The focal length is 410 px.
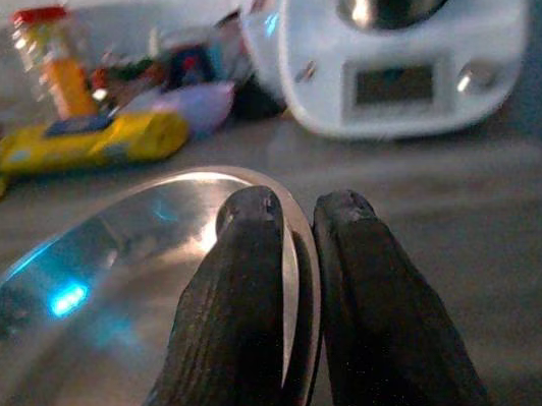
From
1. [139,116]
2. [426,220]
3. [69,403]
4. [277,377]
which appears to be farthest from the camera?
[139,116]

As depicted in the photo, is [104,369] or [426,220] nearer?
[104,369]

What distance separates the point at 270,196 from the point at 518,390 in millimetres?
153

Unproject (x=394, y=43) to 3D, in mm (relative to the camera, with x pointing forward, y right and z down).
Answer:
(481, 144, -187)

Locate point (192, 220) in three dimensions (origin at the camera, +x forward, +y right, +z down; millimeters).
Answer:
(187, -36, 8)

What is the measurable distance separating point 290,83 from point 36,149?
34.2 centimetres

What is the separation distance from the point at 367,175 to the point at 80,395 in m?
0.310

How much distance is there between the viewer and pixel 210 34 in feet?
2.416

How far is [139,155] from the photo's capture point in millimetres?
516

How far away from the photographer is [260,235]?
0.248 ft

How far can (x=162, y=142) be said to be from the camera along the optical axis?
523mm

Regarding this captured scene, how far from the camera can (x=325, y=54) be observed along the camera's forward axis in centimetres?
50.5

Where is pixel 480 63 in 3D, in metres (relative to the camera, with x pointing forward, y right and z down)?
(0.437, 0.220, -0.147)

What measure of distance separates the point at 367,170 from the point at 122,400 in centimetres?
31.7

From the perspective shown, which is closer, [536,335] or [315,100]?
[536,335]

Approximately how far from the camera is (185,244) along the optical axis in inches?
7.49

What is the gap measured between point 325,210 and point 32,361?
162 mm

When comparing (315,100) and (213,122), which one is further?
(213,122)

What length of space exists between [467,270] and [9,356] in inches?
9.71

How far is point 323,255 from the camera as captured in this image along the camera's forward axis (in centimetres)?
8.3

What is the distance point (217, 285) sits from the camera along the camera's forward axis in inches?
2.56

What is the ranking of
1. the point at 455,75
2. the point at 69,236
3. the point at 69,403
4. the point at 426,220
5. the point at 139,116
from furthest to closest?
the point at 139,116 → the point at 455,75 → the point at 426,220 → the point at 69,236 → the point at 69,403

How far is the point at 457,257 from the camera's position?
0.265 metres
